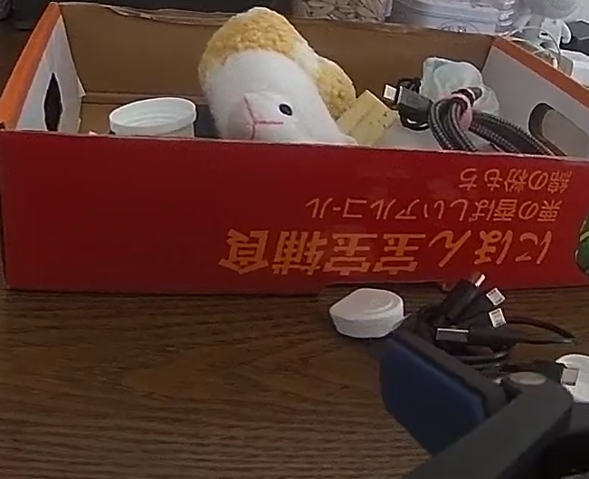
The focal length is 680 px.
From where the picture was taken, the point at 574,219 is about 298 millimetres away.
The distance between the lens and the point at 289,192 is 254 millimetres.
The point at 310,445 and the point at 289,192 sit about 93 millimetres from each other.
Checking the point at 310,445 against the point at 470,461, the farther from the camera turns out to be the point at 310,445.
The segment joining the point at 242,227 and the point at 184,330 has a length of 46 millimetres.
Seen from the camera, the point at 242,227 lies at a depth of 260 millimetres.
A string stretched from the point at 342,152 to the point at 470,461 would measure 181 millimetres.
